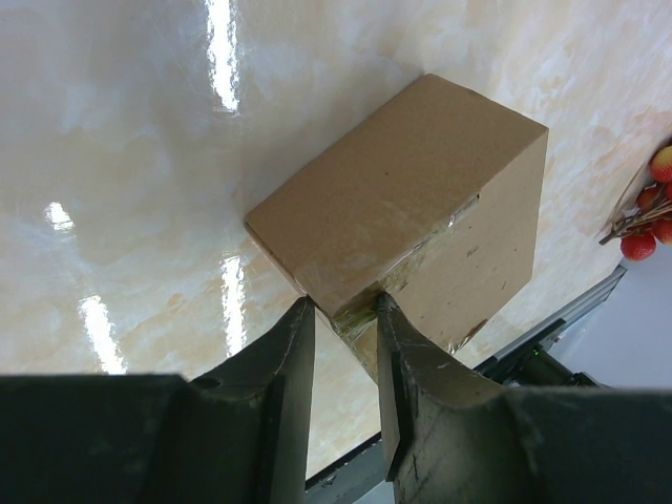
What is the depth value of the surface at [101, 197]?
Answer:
12.4 centimeters.
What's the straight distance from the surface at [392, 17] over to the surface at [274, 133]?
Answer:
6.1 centimeters.
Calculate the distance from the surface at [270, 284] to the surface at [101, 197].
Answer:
8.5 centimeters.
